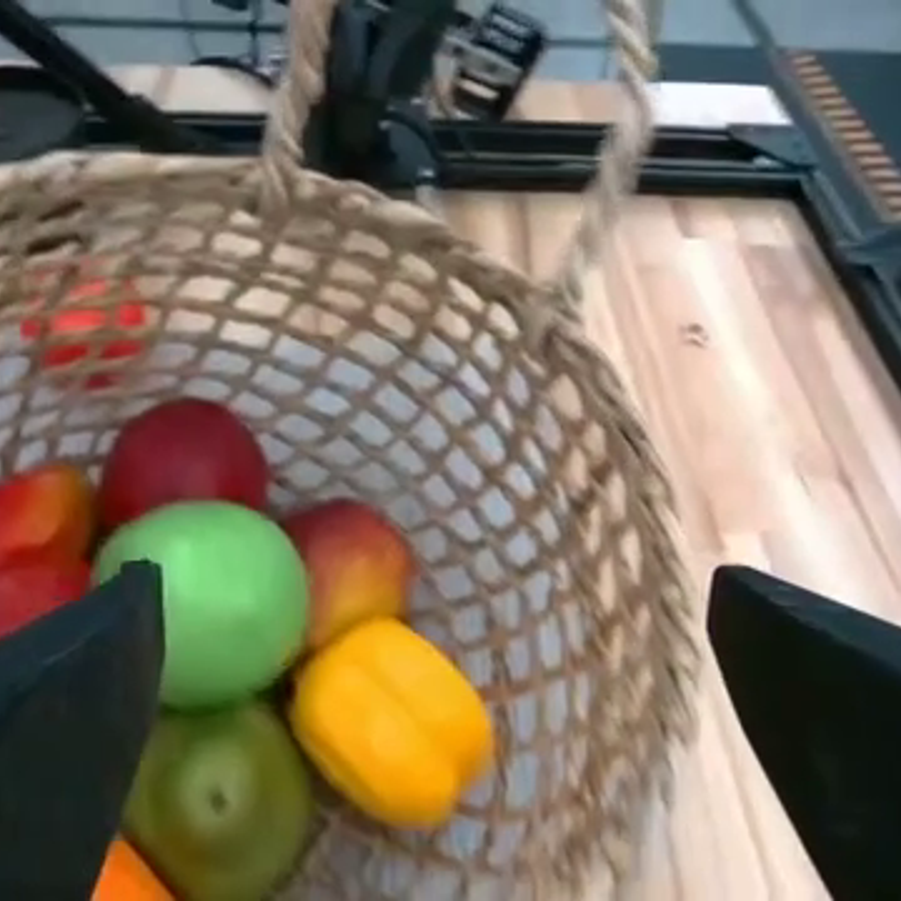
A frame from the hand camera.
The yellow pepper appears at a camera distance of 30.7cm.
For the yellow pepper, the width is 7.9cm.
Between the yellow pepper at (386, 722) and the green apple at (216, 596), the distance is 8.1cm.
